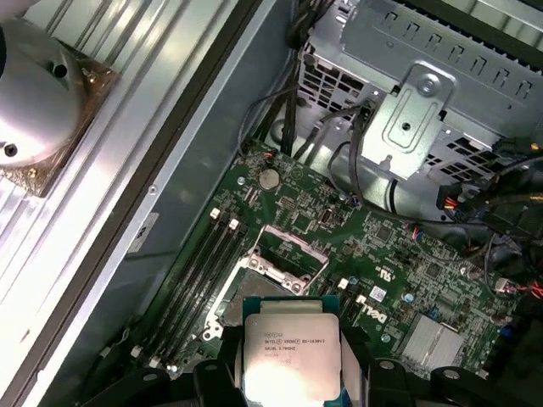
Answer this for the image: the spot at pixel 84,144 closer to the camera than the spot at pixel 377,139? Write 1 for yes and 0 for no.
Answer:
0
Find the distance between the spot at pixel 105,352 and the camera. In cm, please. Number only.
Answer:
28.2
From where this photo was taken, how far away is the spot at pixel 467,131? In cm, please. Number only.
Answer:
25.1
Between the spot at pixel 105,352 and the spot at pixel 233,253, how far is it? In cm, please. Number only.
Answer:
13.7
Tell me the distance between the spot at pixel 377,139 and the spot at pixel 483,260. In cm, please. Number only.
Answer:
17.1
